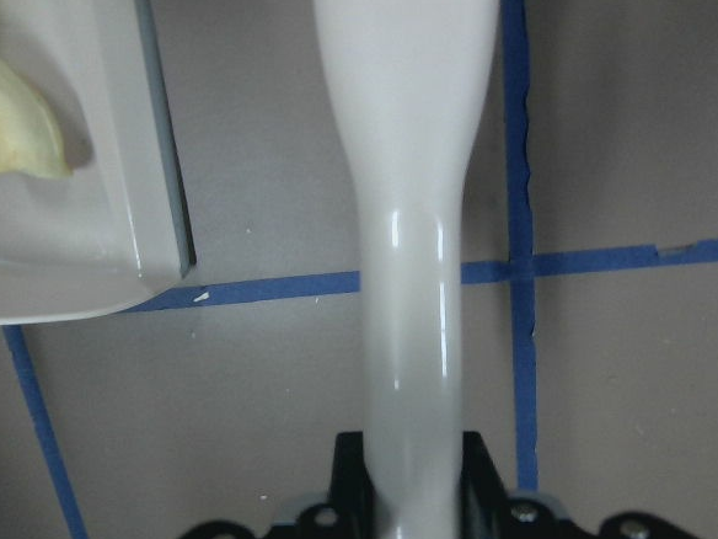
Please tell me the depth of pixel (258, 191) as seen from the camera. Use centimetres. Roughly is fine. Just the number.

24

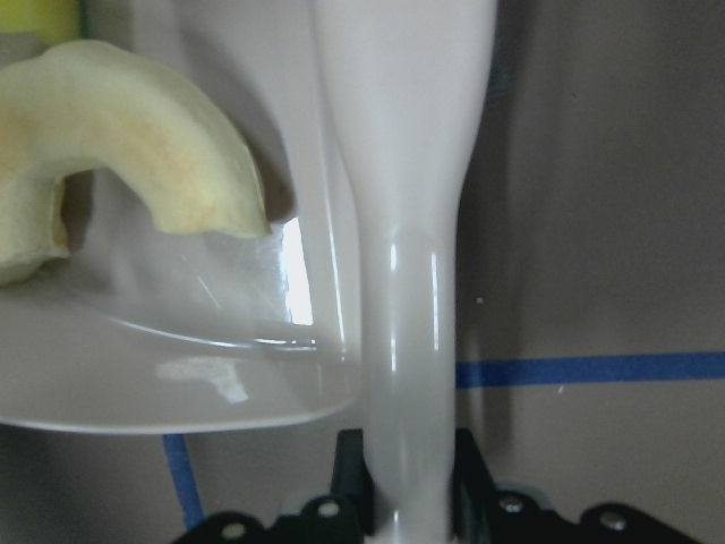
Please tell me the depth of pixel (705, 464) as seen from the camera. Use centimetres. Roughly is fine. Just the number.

18

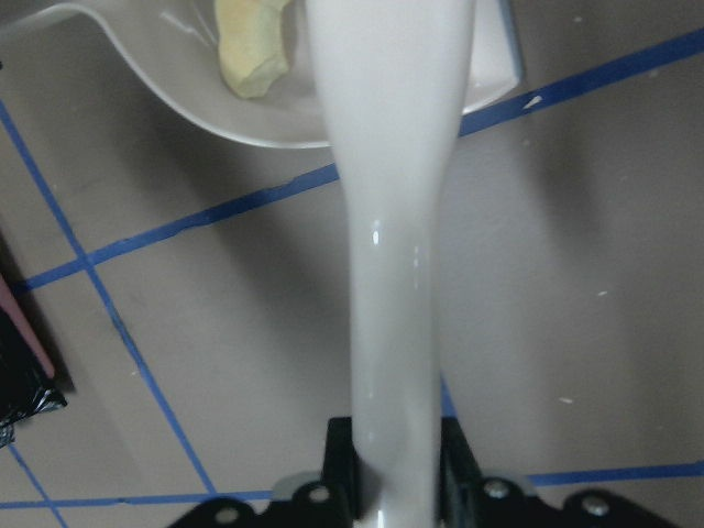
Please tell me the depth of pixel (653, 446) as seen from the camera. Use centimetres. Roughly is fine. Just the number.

31

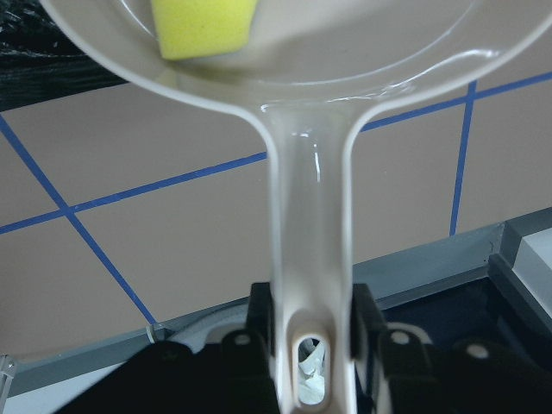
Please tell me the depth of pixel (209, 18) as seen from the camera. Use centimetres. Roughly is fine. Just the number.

17

